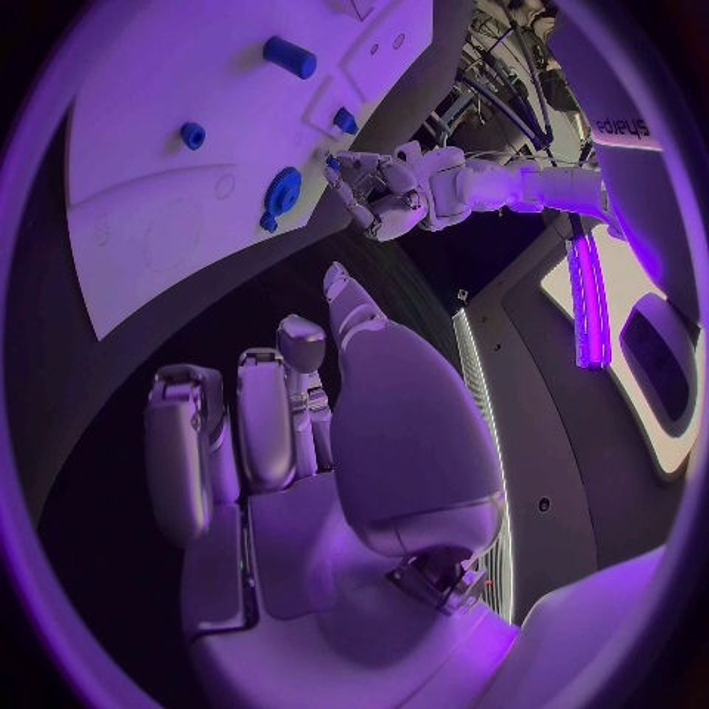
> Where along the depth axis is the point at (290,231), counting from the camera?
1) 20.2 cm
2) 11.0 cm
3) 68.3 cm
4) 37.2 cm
4)
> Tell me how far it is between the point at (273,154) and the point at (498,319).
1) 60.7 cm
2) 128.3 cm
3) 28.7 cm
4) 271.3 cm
4)
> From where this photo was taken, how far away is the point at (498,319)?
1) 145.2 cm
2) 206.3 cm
2)
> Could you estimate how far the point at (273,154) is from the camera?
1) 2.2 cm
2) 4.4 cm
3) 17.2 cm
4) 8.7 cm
3)
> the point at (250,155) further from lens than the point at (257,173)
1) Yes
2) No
2)
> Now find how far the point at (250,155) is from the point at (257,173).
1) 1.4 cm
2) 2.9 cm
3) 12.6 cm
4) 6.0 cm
2)
